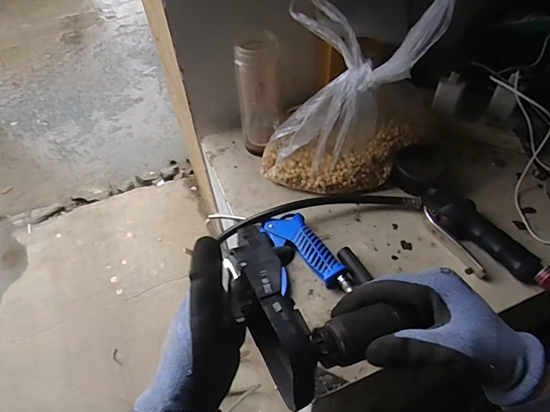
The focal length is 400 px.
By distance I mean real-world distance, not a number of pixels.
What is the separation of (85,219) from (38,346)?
1.170ft

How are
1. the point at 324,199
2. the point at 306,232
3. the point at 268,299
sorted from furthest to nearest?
the point at 324,199 > the point at 306,232 > the point at 268,299

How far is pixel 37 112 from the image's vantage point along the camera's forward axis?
5.003 ft

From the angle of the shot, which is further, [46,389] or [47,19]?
[47,19]

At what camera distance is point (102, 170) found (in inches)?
51.73

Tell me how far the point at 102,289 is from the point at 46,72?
3.716 feet

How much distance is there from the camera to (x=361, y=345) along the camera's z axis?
0.898 ft

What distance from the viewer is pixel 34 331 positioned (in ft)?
3.11

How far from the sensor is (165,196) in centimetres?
117.3

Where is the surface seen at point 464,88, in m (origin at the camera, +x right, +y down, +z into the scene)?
(0.295, -0.182, 0.604)

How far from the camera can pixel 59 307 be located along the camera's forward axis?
3.193 feet

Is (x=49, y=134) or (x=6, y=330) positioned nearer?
(x=6, y=330)

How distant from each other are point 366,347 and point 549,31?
0.57 metres

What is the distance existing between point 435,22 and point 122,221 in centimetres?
97.7

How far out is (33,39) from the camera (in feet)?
6.02

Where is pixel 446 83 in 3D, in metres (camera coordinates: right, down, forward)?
(0.268, -0.191, 0.608)

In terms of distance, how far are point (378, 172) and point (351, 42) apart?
0.19 metres

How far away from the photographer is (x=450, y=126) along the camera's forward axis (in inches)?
24.65

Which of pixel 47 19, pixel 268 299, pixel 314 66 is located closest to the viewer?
pixel 268 299

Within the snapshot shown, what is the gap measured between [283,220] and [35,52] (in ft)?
5.74

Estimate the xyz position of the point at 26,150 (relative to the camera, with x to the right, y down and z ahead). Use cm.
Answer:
(-83.7, -18.6, 139.4)

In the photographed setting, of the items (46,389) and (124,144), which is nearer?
(46,389)

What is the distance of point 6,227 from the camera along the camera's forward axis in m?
1.14
